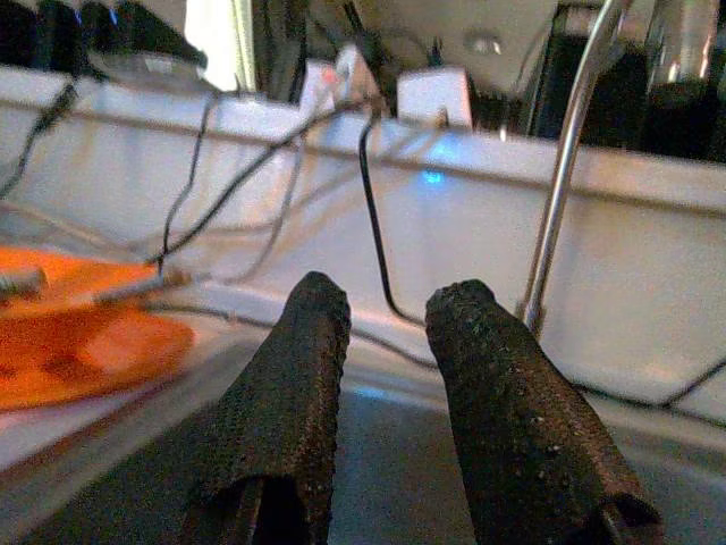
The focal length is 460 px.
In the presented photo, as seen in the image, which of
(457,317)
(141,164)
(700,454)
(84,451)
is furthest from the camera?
(141,164)

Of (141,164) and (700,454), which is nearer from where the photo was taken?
(700,454)

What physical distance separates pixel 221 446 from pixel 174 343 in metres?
0.33

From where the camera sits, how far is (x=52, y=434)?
25.1 centimetres

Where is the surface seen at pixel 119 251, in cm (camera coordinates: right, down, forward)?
(-27.1, -1.8, 51.4)

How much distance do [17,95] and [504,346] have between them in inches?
26.05

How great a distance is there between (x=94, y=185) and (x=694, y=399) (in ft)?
2.17

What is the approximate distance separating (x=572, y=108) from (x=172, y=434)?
38.6cm

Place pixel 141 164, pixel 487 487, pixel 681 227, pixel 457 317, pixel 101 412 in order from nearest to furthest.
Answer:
pixel 487 487, pixel 457 317, pixel 101 412, pixel 681 227, pixel 141 164

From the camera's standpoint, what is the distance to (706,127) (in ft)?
1.52

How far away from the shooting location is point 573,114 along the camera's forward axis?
0.37 metres

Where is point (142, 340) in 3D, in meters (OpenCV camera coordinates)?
(-0.164, 0.055, 0.345)

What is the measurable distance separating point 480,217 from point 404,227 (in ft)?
0.24

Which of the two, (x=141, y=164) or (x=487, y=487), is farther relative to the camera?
(x=141, y=164)

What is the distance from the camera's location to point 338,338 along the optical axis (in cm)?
8.7

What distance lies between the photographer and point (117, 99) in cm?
50.8

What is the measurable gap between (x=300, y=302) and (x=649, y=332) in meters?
0.46

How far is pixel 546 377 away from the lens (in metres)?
0.07

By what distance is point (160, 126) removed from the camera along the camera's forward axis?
50.0 centimetres

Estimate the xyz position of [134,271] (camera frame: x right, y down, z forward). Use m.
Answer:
(-0.191, 0.004, 0.387)

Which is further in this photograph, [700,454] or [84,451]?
[700,454]

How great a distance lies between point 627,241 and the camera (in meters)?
0.43

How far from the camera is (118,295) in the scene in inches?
10.95
